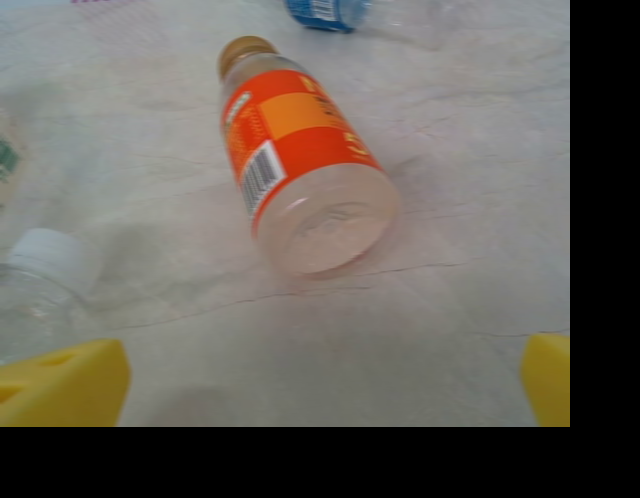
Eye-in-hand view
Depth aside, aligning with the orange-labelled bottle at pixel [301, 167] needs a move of 7 millimetres left and 25 millimetres up.
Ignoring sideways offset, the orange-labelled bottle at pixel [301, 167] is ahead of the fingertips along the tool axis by 61 millimetres.
